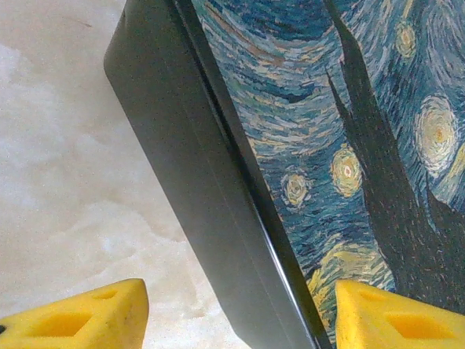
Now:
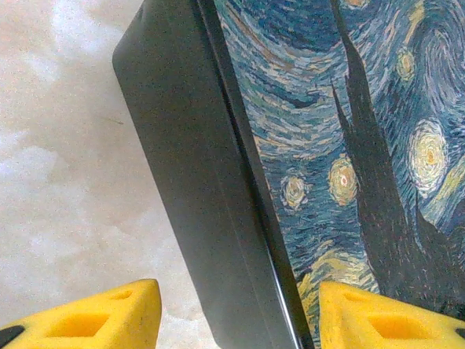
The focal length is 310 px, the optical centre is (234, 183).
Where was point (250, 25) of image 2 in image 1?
moved
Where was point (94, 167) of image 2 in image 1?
[62, 70]
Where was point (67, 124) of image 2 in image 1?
[29, 22]
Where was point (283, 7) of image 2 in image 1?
moved
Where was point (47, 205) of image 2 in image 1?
[13, 106]
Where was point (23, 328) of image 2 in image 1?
on the gripper
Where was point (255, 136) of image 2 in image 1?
moved
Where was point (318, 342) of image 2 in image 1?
moved
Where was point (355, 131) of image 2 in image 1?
moved
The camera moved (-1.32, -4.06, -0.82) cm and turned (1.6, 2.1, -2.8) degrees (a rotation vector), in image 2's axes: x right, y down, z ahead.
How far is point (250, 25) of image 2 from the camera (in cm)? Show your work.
In image 1: it moved, so can't triangulate
Estimated depth ~ 7.8 cm
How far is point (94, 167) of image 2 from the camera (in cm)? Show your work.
In image 1: (62, 70)
Lens distortion: small
Without the rotation = (62, 70) rotated by (-1.6, -2.1, 2.8) degrees = (54, 69)
Disparity in y = 69 - 167 = -98 px
Pixels from centre = 69 - 183 = -114 px
Depth = (focal length * move down - pixels from centre * move ahead) / disparity = (310 * (-4.06) - (-114) * (-0.82)) / (-98) = (-1258.6 - 93.48) / (-98) = -1352.08 / (-98) = 13.8 cm
